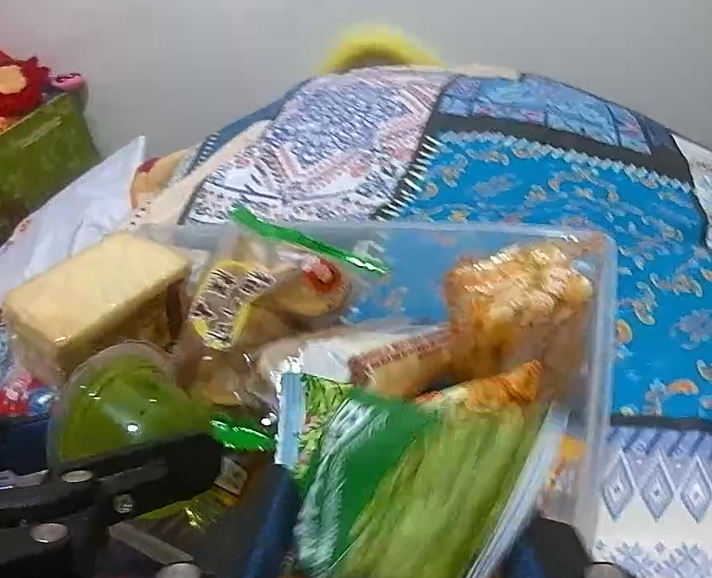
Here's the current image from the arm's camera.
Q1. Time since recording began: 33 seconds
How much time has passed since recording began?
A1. 33 seconds have passed since recording began.

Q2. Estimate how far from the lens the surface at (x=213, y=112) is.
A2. about 56.1 inches

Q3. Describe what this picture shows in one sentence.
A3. A robot gripper is in front of a clear plastic bin of packaged items, including a green packet, with a colourful patterned cloth behind it.

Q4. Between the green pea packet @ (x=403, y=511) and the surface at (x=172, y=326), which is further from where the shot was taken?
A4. the surface at (x=172, y=326)

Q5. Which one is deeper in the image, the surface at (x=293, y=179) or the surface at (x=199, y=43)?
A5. the surface at (x=199, y=43)

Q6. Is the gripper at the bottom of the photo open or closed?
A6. The gripper is open.

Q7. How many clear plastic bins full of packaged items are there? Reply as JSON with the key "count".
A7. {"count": 1}

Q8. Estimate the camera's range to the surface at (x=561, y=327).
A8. about 6.2 inches

